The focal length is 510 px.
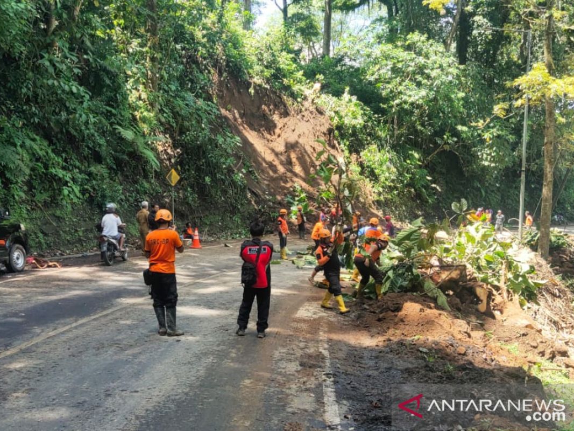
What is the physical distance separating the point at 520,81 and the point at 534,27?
4.81m

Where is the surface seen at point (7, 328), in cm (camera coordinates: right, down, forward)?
(-408, 165, 732)

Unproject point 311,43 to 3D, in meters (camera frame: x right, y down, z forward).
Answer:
(2.38, -16.94, 50.19)

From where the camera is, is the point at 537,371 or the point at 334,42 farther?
the point at 334,42

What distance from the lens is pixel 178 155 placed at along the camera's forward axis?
23.9 meters

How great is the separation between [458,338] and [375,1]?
4925 centimetres

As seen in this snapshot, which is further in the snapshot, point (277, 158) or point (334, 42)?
point (334, 42)

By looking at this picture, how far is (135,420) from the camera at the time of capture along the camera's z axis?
14.8 feet

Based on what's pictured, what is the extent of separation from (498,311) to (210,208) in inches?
615

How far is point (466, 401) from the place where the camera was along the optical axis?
5806 millimetres

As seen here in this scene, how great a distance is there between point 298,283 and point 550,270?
8.53m

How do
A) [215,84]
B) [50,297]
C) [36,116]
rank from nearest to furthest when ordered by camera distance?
[50,297] < [36,116] < [215,84]

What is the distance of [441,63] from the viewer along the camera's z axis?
107 ft

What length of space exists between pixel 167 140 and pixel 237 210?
16.2ft

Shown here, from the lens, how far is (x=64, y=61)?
17.8 metres

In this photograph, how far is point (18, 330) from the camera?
7252 mm

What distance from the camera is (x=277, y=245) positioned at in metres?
21.9

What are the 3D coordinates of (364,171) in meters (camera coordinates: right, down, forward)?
(5.22, -2.96, 34.35)

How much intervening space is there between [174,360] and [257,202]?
20.9m

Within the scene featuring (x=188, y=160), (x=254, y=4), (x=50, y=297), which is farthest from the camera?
(x=254, y=4)

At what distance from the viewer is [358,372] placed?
6.66m

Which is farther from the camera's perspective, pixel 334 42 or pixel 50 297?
pixel 334 42

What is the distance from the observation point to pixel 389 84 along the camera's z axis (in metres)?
33.8
